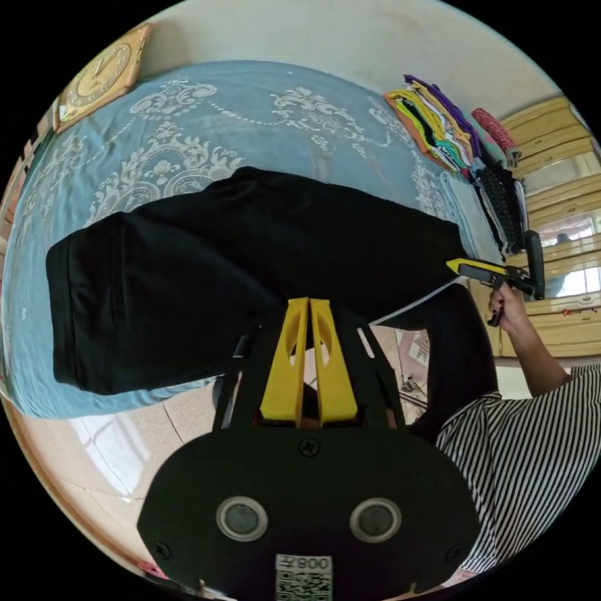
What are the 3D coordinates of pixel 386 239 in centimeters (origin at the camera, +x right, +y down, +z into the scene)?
(17.6, -12.8, 34.6)

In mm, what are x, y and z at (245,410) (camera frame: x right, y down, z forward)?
(-21, 41, 60)

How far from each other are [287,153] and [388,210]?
0.253 m

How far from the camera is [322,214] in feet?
1.011

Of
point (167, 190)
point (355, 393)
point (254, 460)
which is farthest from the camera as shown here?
point (167, 190)

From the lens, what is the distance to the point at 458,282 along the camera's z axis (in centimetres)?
46.1

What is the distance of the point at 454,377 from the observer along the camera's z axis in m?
0.352

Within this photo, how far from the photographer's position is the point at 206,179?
0.262m

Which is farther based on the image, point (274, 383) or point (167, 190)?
point (167, 190)

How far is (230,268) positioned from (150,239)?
0.428 ft

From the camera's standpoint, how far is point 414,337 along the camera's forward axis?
3.862ft

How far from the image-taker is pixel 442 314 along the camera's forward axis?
0.453 m

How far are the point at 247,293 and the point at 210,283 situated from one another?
0.053 meters

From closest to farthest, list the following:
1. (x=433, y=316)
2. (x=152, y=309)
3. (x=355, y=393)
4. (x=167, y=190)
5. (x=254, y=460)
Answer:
1. (x=254, y=460)
2. (x=355, y=393)
3. (x=152, y=309)
4. (x=167, y=190)
5. (x=433, y=316)

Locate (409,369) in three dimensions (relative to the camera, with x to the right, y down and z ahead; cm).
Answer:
(77.9, 48.7, 113.5)

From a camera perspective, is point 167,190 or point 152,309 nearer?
point 152,309

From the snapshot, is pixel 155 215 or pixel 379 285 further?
pixel 379 285

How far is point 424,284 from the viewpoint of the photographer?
383mm

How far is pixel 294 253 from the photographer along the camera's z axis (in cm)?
28.3

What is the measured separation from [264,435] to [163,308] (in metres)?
0.225

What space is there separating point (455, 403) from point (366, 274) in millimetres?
386

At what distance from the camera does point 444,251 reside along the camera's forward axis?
45.1cm

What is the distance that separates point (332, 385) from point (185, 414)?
3.191ft
